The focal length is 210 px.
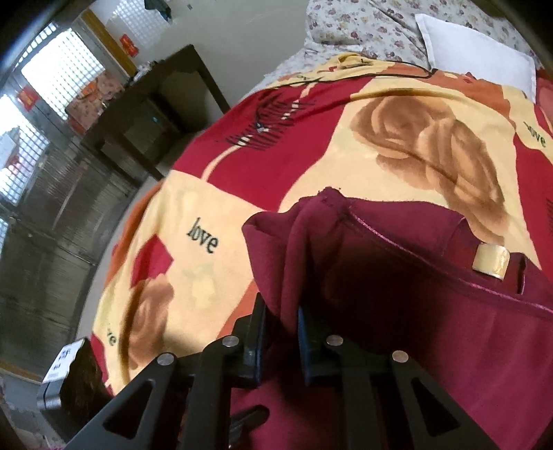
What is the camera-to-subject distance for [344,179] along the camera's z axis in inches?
7.00

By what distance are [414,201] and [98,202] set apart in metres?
2.356

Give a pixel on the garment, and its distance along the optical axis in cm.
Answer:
(397, 262), 10.8 cm

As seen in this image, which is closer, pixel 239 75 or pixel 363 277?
pixel 363 277

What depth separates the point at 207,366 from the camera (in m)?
0.061

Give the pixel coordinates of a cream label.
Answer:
(490, 261)

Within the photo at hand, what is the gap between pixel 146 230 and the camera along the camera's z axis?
0.870ft

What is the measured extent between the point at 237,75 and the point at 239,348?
1.607 metres

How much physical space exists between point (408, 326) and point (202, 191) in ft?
0.830

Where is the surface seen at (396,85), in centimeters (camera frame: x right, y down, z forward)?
(14.8, -20.0, 18.0)

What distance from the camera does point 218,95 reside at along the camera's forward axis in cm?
131.9

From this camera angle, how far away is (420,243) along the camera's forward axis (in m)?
0.107

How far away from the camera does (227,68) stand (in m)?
1.054

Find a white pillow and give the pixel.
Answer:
(474, 52)

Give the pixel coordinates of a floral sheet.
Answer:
(363,24)

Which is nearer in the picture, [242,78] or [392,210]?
[392,210]

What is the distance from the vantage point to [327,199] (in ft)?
0.385

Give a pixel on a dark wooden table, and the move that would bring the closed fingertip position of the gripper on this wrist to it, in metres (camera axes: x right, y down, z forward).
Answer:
(155, 103), offset (-1.214, -1.445, 1.390)

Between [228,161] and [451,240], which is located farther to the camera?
[228,161]

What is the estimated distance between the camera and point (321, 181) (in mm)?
185

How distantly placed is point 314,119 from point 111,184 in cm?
219.5

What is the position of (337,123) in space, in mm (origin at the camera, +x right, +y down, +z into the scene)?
(71, -143, 215)
